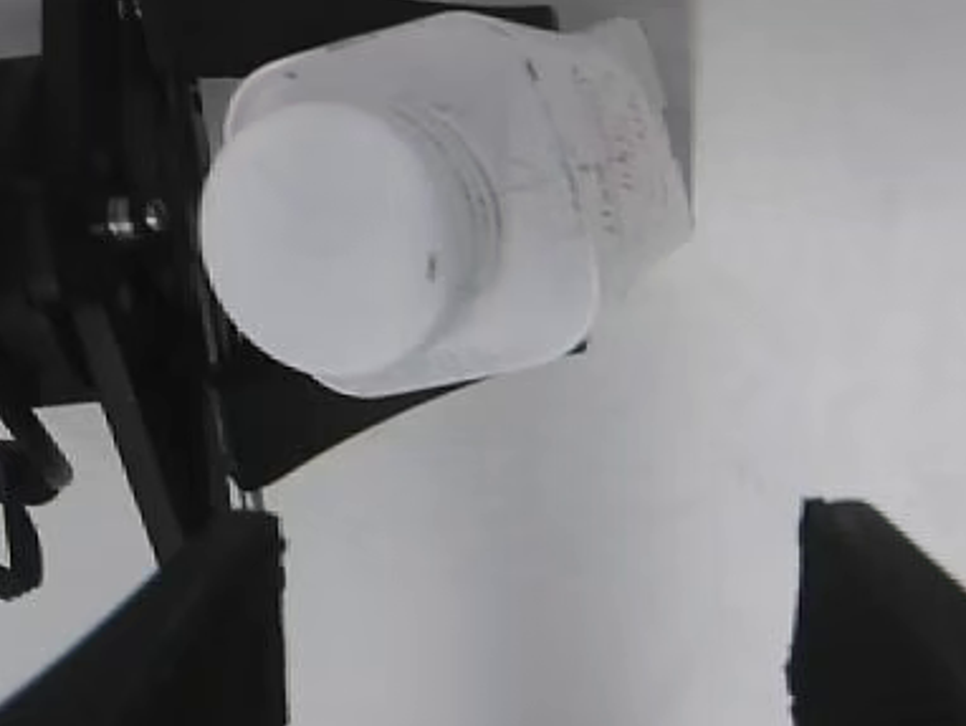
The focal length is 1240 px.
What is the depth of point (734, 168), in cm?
27.9
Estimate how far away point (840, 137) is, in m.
0.270
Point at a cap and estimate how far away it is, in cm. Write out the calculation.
Pixel: (337, 246)
Edge pixels: (240, 130), (427, 340)
Span in pixels = √((427 − 240)² + (340 − 130)²) = 281 px
Actual span ≈ 3.8 cm
Depth = focal length × actual span ÷ span in pixels = 1240 × 3.8 ÷ 281 = 16.8 cm
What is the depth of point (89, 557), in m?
0.370
